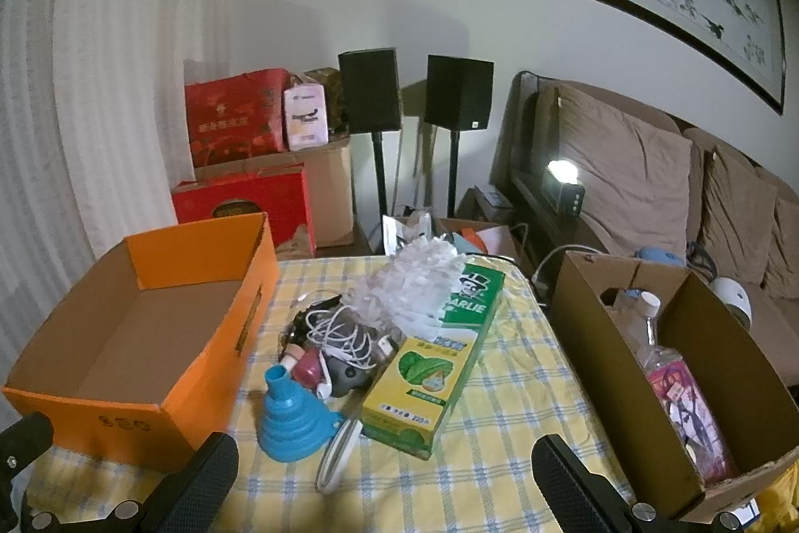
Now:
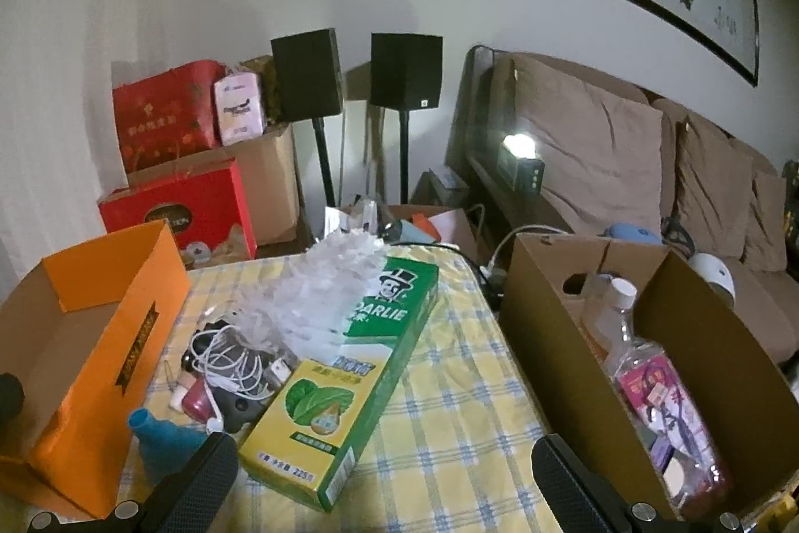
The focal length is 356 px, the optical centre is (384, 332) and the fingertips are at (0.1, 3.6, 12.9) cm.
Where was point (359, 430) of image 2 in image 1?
[457, 391]
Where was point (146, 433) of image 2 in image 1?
[280, 387]
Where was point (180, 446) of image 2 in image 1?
[305, 401]
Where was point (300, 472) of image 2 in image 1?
[418, 418]
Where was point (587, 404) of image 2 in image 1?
[624, 388]
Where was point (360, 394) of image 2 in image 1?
[457, 364]
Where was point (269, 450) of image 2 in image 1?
[390, 402]
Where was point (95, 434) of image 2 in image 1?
[216, 392]
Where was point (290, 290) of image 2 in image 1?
[396, 282]
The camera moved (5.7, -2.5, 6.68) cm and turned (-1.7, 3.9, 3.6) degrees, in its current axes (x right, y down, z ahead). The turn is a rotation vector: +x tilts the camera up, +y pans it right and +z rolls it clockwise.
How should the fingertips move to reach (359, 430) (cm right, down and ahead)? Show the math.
Same point in image 1: (457, 391)
Lens distortion: small
Corrected for the turn = (457, 391) rotated by (1.7, -3.9, -3.6) degrees = (435, 376)
Parallax in x = 435 - 359 = 76 px
Pixels from centre = 435 - 384 = 51 px
Depth = (focal length * move right - pixels from centre * move ahead) / parallax = (356 * 5.7 - 51 * 6.68) / 76 = (2029.2 - 340.68) / 76 = 1688.52 / 76 = 22.2 cm
Right of the camera: about -1.6 cm
Down from the camera: about 6.3 cm
From the fingertips = (right, down, depth) - fingertips = (-1.6, 6.3, 22.2) - (0.1, 3.6, 12.9) = (-1.7, 2.7, 9.3) cm
Would the fingertips close on that exact spot? no
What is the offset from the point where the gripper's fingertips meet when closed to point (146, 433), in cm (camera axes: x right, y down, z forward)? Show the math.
Same point in image 1: (280, 387)
Lens distortion: too large to triangulate
Depth: about 17.3 cm
Right of the camera: about -14.3 cm
Down from the camera: about 6.1 cm
From the fingertips = (right, down, depth) - fingertips = (-14.3, 6.1, 17.3) - (0.1, 3.6, 12.9) = (-14.4, 2.5, 4.4) cm
Would the fingertips close on that exact spot? no
